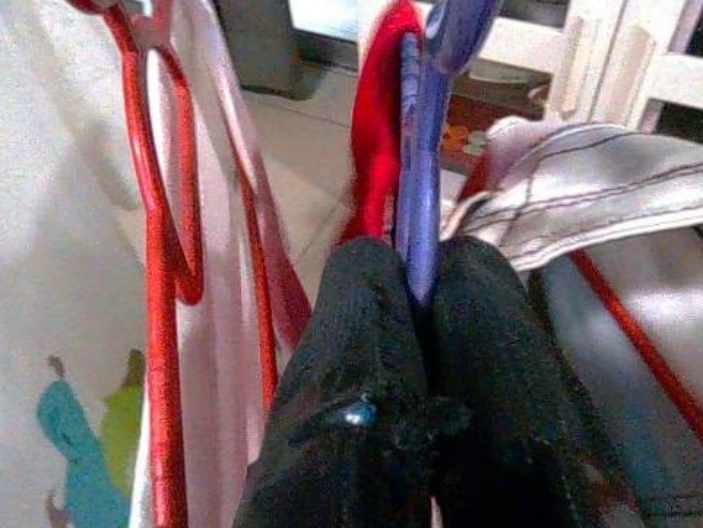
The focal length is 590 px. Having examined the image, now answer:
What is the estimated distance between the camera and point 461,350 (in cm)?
7.1

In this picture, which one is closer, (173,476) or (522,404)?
(522,404)

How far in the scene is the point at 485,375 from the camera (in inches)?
2.61

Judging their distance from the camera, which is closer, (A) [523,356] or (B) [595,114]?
(A) [523,356]

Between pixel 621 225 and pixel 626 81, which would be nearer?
pixel 621 225

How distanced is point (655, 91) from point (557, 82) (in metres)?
0.134

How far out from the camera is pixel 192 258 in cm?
15.3

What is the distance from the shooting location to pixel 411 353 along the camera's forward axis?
0.070m

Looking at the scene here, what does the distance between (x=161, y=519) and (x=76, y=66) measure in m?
0.359

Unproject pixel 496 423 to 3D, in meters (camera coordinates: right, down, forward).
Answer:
(0.015, 0.017, 0.062)

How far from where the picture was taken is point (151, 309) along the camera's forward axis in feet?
0.407

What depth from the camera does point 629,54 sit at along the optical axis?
2.444ft

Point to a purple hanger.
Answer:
(424,157)

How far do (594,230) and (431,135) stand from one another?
2.16 inches

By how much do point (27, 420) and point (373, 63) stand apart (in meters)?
0.213

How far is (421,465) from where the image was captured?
0.206 ft

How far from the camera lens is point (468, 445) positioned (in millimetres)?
63

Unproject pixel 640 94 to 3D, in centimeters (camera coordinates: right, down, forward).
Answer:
(40.5, -23.7, 78.9)
